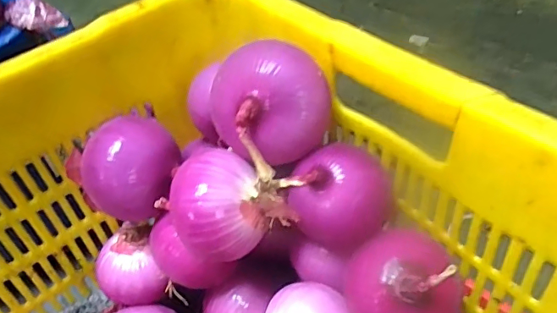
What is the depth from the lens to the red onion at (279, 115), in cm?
35.5
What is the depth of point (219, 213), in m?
0.329
